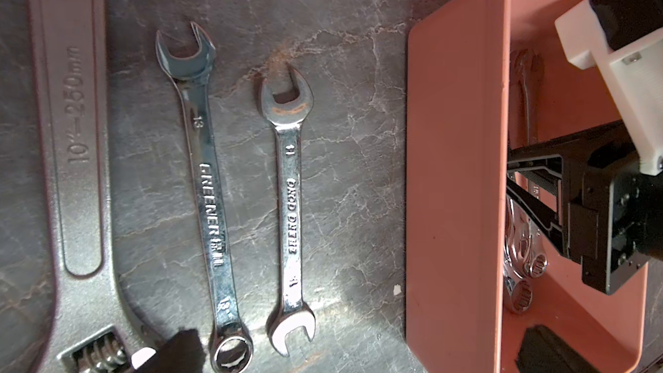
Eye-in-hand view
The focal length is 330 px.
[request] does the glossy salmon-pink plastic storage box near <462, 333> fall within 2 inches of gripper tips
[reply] No
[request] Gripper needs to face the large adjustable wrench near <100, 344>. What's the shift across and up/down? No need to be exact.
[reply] Left by 4 inches, down by 2 inches
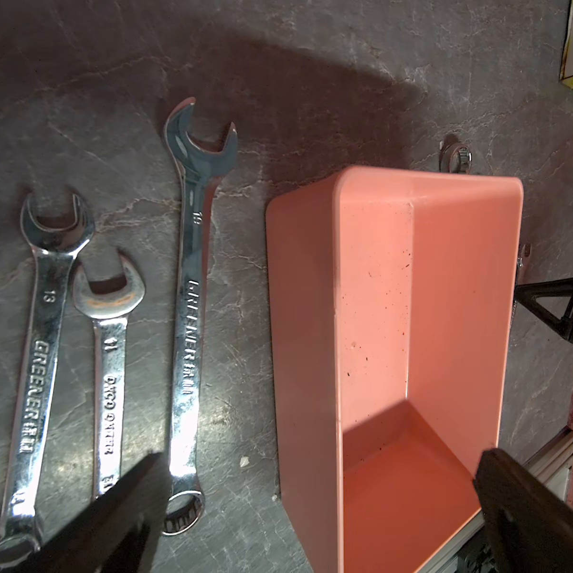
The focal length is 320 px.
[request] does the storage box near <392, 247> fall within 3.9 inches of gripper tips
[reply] No
